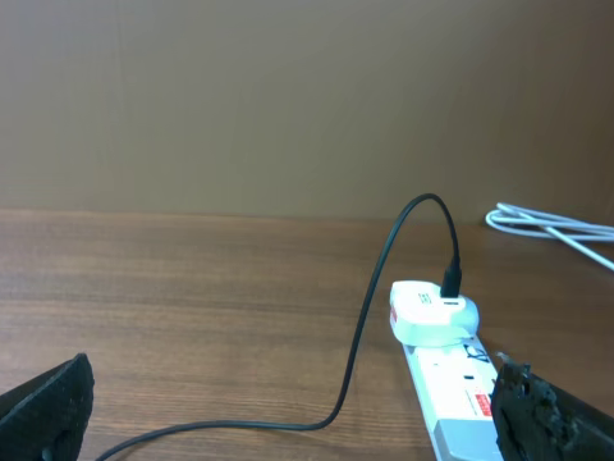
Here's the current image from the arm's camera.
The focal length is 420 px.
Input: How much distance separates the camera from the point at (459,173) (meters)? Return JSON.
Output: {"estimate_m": 0.627}
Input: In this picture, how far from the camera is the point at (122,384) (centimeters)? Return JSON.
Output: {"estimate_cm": 32.6}
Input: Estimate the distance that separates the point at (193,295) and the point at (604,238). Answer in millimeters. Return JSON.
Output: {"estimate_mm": 588}
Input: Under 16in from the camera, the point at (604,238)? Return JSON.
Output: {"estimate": false}
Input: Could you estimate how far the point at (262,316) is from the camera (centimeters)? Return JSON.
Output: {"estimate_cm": 41.8}
